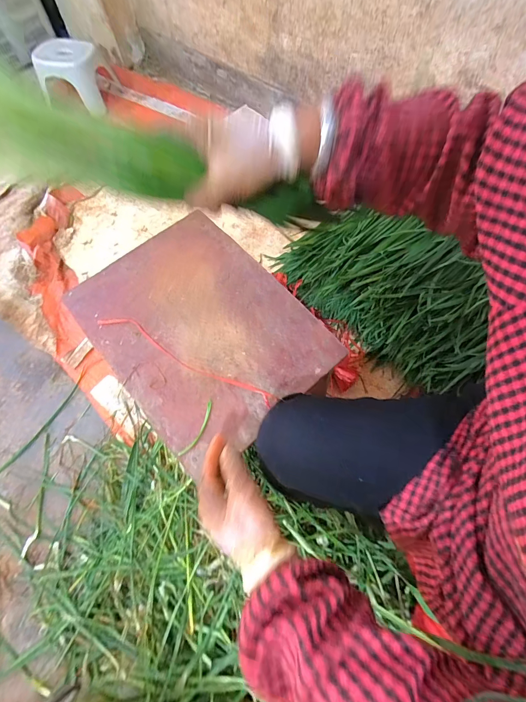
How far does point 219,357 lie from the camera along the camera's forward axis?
55.0cm

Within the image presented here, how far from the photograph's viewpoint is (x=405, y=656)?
0.224 meters

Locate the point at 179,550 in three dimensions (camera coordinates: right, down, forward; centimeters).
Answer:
(-15.0, 35.9, 59.4)

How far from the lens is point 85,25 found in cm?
176.7

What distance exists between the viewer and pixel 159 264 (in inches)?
25.40

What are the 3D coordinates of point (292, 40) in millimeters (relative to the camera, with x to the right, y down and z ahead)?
(121, -1241, 1242)

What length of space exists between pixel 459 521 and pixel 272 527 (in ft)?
0.623

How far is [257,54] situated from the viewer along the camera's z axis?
4.541 ft

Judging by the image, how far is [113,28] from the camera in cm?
171.0

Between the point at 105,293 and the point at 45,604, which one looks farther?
the point at 45,604

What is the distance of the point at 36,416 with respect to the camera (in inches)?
35.44

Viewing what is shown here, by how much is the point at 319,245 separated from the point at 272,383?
1.810 feet

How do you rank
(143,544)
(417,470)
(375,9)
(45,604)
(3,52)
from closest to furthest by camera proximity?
1. (417,470)
2. (143,544)
3. (45,604)
4. (375,9)
5. (3,52)

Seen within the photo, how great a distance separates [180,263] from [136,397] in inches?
10.83

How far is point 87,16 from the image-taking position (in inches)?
67.08

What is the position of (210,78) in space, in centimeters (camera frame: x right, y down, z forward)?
(-26.3, -139.2, 161.2)

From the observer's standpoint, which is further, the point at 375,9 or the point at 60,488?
the point at 375,9

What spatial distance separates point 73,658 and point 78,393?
1.864 feet

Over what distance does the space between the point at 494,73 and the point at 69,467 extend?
149.0cm

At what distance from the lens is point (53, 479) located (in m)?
0.814

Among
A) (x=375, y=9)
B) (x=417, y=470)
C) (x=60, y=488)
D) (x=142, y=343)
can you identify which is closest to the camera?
(x=417, y=470)

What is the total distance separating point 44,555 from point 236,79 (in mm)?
1931
